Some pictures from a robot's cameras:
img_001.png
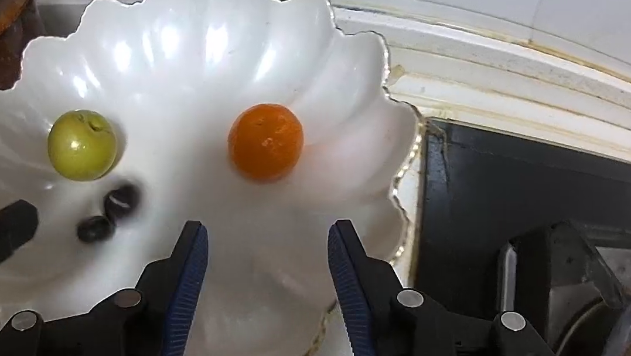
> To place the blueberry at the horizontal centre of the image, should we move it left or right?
right
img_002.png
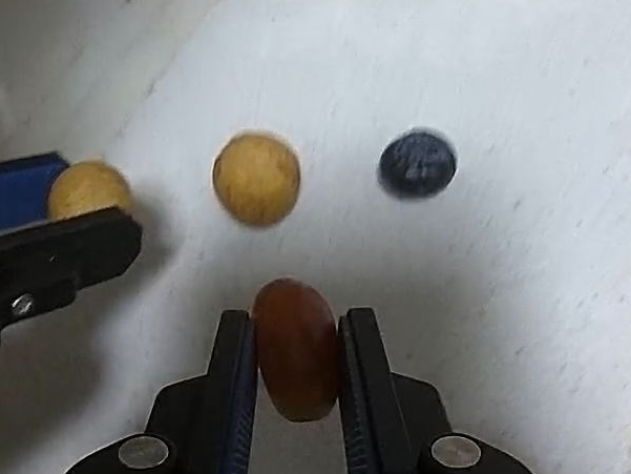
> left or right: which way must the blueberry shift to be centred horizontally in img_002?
left
